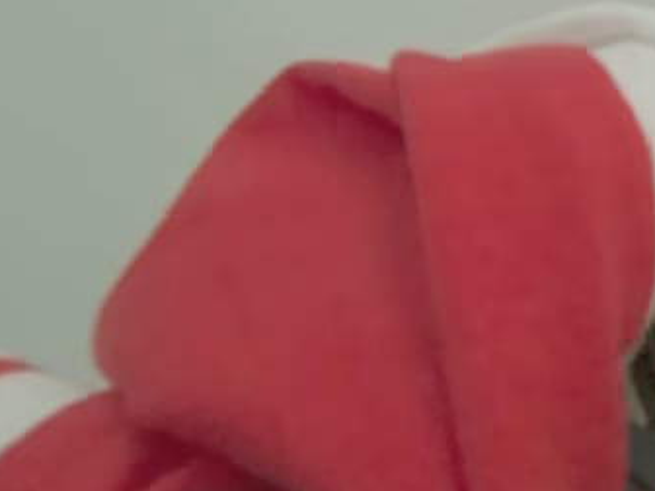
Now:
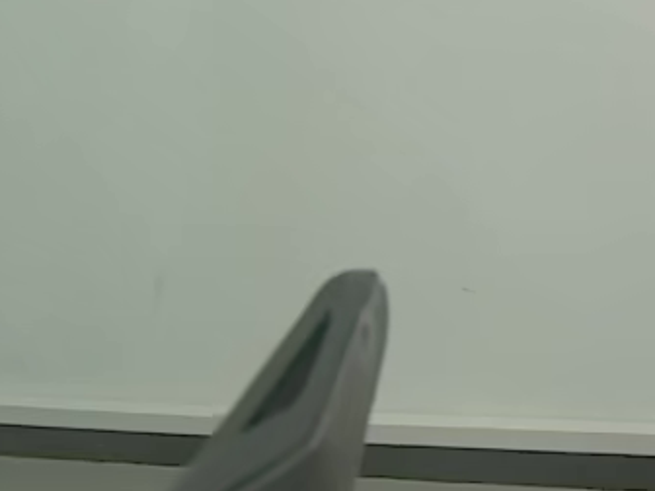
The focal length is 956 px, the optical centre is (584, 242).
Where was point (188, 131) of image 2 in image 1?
out of view
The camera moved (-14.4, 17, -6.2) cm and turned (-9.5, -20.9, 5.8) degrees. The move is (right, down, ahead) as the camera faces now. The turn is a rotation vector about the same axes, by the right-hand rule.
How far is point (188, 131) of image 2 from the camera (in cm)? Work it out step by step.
In image 1: out of view, so can't triangulate
Estimated depth ≈ 75.5 cm
